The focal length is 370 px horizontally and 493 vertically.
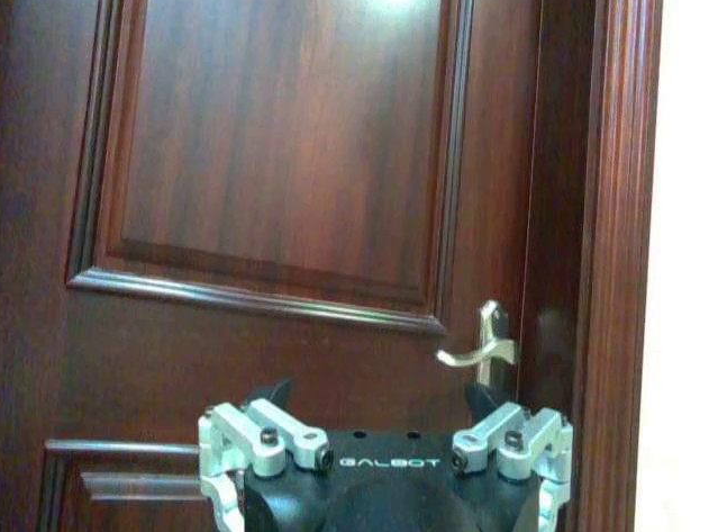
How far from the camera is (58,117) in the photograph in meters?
0.40

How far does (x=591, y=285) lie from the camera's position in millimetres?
420

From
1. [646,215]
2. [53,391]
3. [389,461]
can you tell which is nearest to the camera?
[389,461]

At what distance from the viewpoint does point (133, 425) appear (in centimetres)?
40.1

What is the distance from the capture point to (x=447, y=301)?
1.607ft

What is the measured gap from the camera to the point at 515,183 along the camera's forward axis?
52.1cm

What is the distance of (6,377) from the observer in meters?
0.38

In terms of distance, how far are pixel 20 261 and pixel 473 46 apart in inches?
22.90

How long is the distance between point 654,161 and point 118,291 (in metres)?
0.66

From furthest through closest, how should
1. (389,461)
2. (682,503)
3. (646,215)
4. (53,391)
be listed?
(682,503) > (646,215) > (53,391) > (389,461)

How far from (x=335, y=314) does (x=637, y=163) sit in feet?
1.26

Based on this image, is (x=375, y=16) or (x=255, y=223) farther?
(x=375, y=16)

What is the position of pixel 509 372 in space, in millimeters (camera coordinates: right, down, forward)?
(214, 110, 497)

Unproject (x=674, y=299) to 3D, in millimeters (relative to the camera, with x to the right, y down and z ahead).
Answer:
(410, 32, 456)

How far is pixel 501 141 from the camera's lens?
1.701 ft

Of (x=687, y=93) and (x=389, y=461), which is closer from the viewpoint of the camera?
(x=389, y=461)

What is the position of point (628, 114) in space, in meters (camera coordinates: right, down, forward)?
(0.328, -0.136, 0.428)

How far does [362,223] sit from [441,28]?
0.24 meters

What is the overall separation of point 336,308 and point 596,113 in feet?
1.20

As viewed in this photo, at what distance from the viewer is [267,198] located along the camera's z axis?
1.454 ft

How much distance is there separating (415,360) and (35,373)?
423mm

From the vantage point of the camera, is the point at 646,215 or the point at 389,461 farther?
the point at 646,215

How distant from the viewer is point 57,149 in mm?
395
